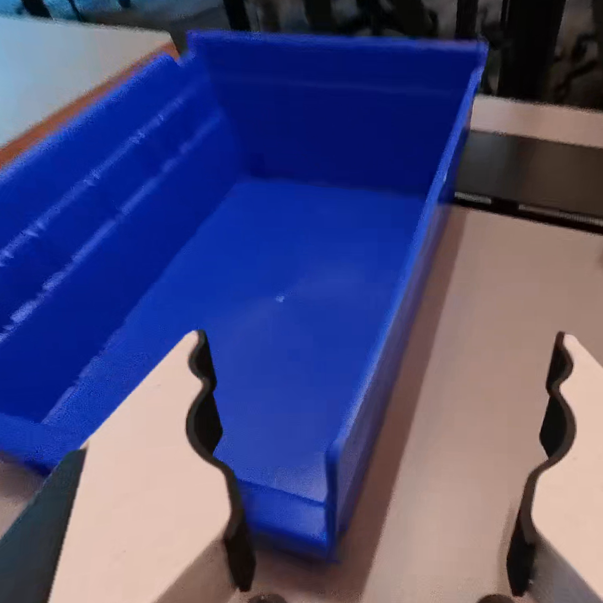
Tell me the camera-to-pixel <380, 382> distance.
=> Roughly 159 mm
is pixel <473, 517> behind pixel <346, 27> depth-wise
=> No
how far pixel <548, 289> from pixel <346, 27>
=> Roughly 2373 mm
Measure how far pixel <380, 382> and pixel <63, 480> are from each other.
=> Roughly 104 mm
